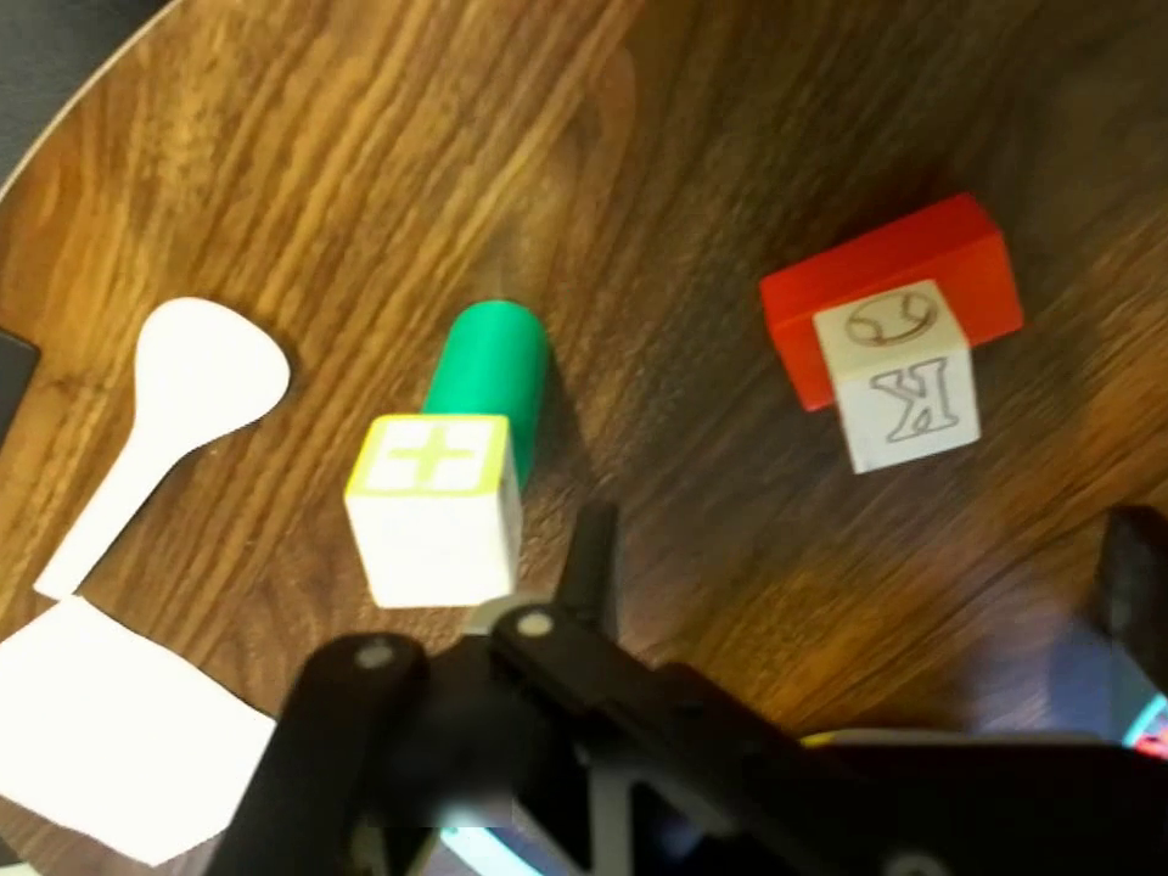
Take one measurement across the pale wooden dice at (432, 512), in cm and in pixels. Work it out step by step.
Real span: about 4.1 cm
Opposite edges: (429, 415), (436, 605)
Apparent span = sqrt((436 - 429)^2 + (605 - 415)^2) = 190 px
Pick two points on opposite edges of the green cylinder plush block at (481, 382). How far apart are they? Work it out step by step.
Real span: about 2.8 cm
Opposite edges: (437, 368), (541, 403)
Apparent span = sqrt((541 - 437)^2 + (403 - 368)^2) = 110 px
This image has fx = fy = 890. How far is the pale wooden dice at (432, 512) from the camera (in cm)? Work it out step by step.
Distance = focal length * real span / apparent span = 890 * 4.1 / 190 = 19.2 cm
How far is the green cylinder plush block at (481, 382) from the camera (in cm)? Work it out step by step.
Distance = focal length * real span / apparent span = 890 * 2.8 / 110 = 22.7 cm
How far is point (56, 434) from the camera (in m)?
0.267
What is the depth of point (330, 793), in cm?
8.5
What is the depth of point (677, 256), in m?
0.242
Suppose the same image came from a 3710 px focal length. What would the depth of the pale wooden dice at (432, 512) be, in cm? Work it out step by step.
Distance = focal length * real span / apparent span = 3710 * 4.1 / 190 = 80.1 cm
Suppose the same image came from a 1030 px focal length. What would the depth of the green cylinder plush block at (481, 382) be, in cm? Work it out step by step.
Distance = focal length * real span / apparent span = 1030 * 2.8 / 110 = 26.2 cm
